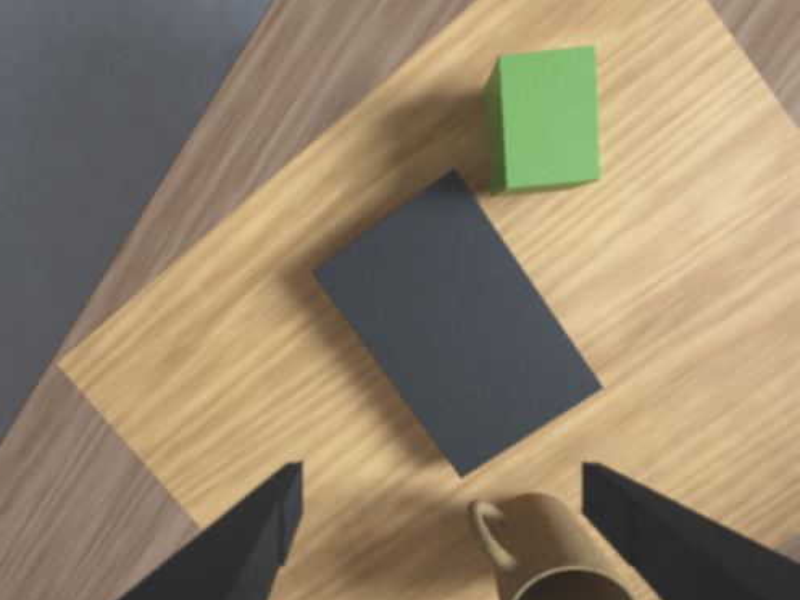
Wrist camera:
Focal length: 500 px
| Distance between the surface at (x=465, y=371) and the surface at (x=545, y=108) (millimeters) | 171 |
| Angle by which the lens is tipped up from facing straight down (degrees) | 6 |
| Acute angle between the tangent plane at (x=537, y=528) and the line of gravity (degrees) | 4 |
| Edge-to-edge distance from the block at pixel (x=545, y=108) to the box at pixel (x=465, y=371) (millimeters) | 13 |
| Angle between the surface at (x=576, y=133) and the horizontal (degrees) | 0 |
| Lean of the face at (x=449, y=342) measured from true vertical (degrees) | 90 |
